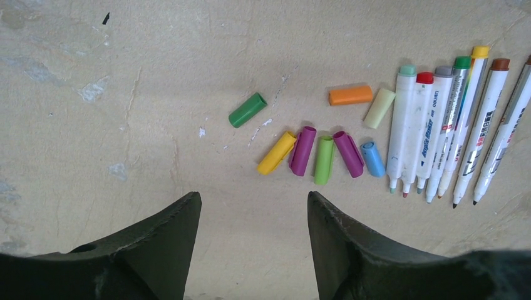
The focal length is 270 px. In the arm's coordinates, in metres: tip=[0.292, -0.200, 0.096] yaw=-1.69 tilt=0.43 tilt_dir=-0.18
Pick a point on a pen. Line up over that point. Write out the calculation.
Pen: at (498, 72)
Where the gripper would land: (257, 141)
Error right in the image ≈ 0.175 m
Error up in the image ≈ 0.059 m
Image right, in the arm's axes = (cos(yaw), sin(yaw)) = (cos(-1.69), sin(-1.69)) = (-0.119, -0.993)
Image up, in the arm's axes = (-sin(yaw), cos(yaw)) = (0.993, -0.119)
Move = error right × image right + error up × image up = 0.175 × (-0.119, -0.993) + 0.059 × (0.993, -0.119) = (0.038, -0.181) m
New position = tip + move = (0.292, -0.200) + (0.038, -0.181) = (0.330, -0.381) m
Length of the move = √(0.038² + (-0.181)²) = 0.185 m
Lined up to begin with (within 0.02 m)? 0.185 ≥ 0.02, so no
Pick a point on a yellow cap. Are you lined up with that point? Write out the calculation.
Yellow cap: at (282, 147)
Where the gripper would land: (257, 141)
Error right in the image ≈ 0.020 m
Error up in the image ≈ -0.002 m
Image right, in the arm's axes = (cos(yaw), sin(yaw)) = (cos(-1.69), sin(-1.69)) = (-0.119, -0.993)
Image up, in the arm's axes = (-sin(yaw), cos(yaw)) = (0.993, -0.119)
Move = error right × image right + error up × image up = 0.020 × (-0.119, -0.993) + (-0.002) × (0.993, -0.119) = (-0.004, -0.020) m
New position = tip + move = (0.292, -0.200) + (-0.004, -0.020) = (0.288, -0.220) m
Length of the move = √((-0.004)² + (-0.020)²) = 0.02040 m
Lined up (within 0.02 m)? 0.02040 ≥ 0.02, so no
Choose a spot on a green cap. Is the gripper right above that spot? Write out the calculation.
Green cap: at (253, 105)
Where the gripper would land: (257, 141)
Error right in the image ≈ -0.003 m
Error up in the image ≈ 0.033 m
Image right, in the arm's axes = (cos(yaw), sin(yaw)) = (cos(-1.69), sin(-1.69)) = (-0.119, -0.993)
Image up, in the arm's axes = (-sin(yaw), cos(yaw)) = (0.993, -0.119)
Move = error right × image right + error up × image up = -0.003 × (-0.119, -0.993) + 0.033 × (0.993, -0.119) = (0.033, -0.001) m
New position = tip + move = (0.292, -0.200) + (0.033, -0.001) = (0.325, -0.201) m
Length of the move = √(0.033² + (-0.001)²) = 0.033 m
Lined up (within 0.02 m)? 0.033 ≥ 0.02, so no
